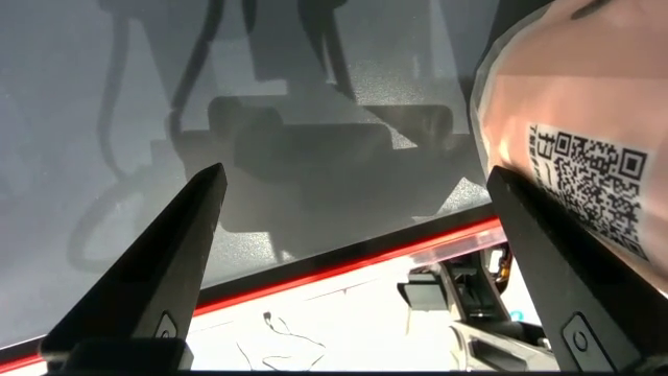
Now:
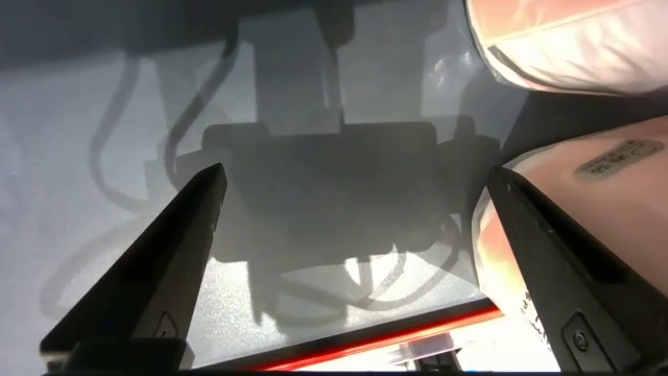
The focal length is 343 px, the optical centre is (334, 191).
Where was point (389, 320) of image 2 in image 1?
[408, 226]
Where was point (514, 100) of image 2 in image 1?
out of view
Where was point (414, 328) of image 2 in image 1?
[435, 234]
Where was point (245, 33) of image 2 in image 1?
out of view
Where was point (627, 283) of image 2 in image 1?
on the gripper
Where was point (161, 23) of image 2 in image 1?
out of view
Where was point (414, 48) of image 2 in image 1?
out of view
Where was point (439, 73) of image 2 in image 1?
out of view
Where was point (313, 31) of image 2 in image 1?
out of view
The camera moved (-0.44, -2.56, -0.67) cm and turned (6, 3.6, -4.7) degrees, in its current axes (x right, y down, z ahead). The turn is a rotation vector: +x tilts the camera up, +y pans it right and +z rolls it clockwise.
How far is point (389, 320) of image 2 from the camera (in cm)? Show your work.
Match in image 1: (408, 226)
Lens distortion: small
Without the rotation = (408, 226) rotated by (-6, -3.6, 4.7) degrees = (382, 267)
Shift in y = 267 - 320 = -53 px
Pixels from centre = 267 - 191 = 76 px
Depth = (focal length · move down - pixels from centre · move ahead) / shift = (343 · (-2.56) - 76 · (-0.67)) / (-53) = (-878.08 - (-50.92)) / (-53) = -827.16 / (-53) = 15.6 cm
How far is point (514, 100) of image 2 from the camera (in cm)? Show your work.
Match in image 1: out of view, so can't triangulate
Depth by eye ≈ 14.5 cm
